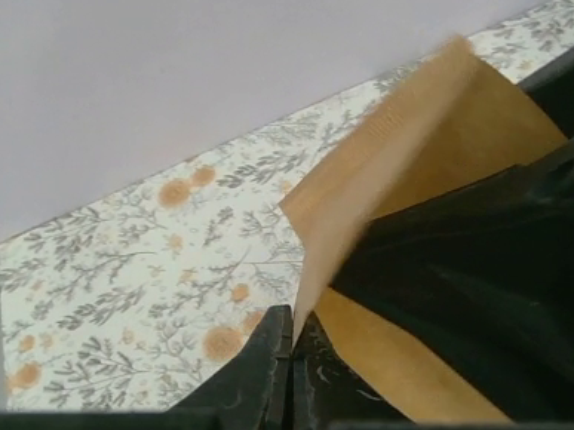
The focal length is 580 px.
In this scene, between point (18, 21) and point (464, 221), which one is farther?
point (18, 21)

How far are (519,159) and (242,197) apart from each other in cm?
54.2

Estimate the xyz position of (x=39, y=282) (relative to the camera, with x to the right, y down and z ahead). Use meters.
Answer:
(-0.290, 0.080, 0.679)

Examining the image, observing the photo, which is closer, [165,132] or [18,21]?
[18,21]

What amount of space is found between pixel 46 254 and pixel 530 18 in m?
0.636

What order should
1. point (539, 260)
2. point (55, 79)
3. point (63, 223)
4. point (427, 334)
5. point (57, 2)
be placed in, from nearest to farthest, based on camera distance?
point (539, 260) < point (427, 334) < point (57, 2) < point (55, 79) < point (63, 223)

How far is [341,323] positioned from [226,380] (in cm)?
5.8

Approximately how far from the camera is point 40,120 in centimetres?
59.7

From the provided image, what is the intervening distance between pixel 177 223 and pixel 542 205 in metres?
0.593

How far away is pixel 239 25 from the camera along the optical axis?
1.903 feet

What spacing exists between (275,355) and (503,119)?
7.2cm

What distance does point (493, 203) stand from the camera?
4.28 inches

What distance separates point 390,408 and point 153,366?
54.2cm

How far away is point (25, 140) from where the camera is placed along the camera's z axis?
0.610m

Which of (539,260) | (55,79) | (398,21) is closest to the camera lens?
(539,260)

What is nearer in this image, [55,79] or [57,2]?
[57,2]

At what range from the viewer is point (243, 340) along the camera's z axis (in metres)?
0.572

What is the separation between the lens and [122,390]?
22.84 inches

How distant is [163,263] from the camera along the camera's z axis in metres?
0.644

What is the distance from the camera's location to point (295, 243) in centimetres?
61.0

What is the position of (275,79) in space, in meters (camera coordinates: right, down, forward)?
(-0.013, -0.150, 0.652)

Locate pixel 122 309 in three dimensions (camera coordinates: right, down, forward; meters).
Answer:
(-0.179, 0.103, 0.629)

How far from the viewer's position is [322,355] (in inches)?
4.16
